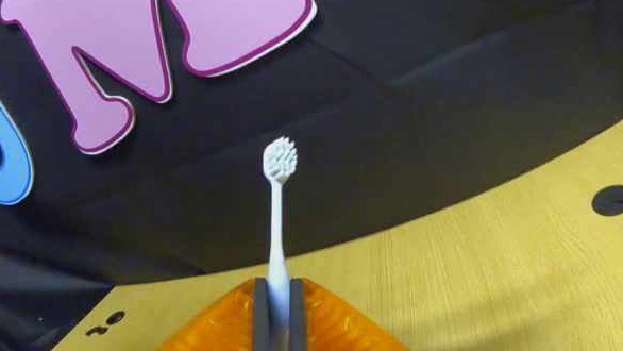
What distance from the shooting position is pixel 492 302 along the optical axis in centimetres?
26.9

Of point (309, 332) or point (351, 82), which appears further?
point (351, 82)

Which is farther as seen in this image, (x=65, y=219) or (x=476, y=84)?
(x=65, y=219)

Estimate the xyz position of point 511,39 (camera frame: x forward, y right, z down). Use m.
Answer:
(0.283, 0.213, -0.147)

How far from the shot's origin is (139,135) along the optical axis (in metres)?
0.369

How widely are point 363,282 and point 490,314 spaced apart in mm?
172

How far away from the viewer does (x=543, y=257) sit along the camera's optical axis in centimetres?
27.2

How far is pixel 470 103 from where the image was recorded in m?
0.334

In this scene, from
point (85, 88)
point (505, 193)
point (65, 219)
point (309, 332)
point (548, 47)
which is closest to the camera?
point (309, 332)

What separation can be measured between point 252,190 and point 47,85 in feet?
1.025

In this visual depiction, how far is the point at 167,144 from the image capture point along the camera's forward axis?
37.7 cm

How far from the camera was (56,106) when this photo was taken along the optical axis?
0.343m

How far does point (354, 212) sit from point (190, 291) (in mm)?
355

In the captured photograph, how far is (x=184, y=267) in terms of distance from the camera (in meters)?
0.559

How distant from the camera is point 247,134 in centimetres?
36.6

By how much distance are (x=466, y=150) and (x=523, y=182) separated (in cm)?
10.5

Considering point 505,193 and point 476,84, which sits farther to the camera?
point 505,193

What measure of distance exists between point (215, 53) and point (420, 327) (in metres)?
0.366

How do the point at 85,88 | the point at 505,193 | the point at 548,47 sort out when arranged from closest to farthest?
the point at 548,47
the point at 85,88
the point at 505,193

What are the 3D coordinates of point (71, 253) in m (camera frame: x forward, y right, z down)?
(0.561, -0.479, 0.203)

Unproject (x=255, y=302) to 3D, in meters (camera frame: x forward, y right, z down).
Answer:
(0.121, -0.020, 0.055)

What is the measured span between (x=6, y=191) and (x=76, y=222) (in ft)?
0.519

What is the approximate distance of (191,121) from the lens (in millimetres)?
357
